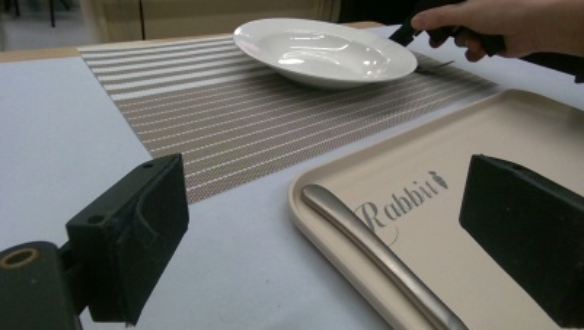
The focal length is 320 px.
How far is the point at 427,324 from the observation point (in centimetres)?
14.4

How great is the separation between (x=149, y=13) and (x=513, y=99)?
145.8 cm

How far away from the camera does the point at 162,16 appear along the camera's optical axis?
1415 millimetres

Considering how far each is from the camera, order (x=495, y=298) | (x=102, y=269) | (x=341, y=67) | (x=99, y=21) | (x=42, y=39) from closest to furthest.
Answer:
(x=102, y=269) < (x=495, y=298) < (x=341, y=67) < (x=99, y=21) < (x=42, y=39)

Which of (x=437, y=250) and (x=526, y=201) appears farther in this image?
(x=437, y=250)

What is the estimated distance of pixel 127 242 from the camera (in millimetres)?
65

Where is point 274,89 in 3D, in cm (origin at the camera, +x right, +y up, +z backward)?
(-1.9, 8.0, -33.6)

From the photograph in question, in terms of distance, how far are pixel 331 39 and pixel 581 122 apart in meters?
0.308

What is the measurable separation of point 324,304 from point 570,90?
0.516 m

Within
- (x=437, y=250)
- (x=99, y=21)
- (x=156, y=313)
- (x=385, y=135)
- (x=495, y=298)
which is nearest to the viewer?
(x=156, y=313)

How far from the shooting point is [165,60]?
366 millimetres

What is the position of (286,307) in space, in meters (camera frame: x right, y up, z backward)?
(-0.003, -0.067, -0.148)

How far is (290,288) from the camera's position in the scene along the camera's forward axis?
156mm

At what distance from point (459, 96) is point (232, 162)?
0.996ft

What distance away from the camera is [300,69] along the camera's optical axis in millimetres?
373

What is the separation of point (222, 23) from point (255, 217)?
1.653 metres

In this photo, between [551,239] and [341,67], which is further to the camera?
[341,67]

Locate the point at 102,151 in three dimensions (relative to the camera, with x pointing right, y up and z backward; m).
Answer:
(-0.133, 0.009, -0.221)

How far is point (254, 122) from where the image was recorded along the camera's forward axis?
0.907ft

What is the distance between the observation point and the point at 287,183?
21.8 centimetres

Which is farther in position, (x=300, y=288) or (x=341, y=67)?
(x=341, y=67)

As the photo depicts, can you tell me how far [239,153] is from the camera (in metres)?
0.239

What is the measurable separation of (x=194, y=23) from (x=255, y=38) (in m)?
1.343
